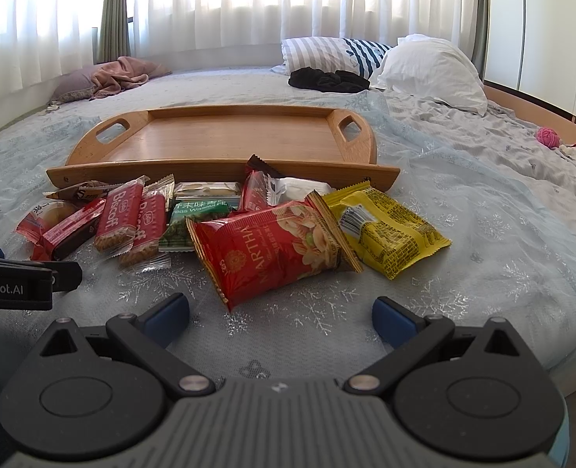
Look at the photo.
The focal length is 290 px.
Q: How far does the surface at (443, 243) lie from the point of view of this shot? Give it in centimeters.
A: Looks like 18.7 centimeters.
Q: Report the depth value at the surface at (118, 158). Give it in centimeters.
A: The depth is 30.3 centimeters.
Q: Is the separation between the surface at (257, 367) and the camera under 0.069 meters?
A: no
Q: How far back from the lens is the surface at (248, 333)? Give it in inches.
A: Around 5.3 inches.
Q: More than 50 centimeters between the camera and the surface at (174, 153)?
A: no
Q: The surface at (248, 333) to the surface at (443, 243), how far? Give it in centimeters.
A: Straight line: 14.5 centimeters.
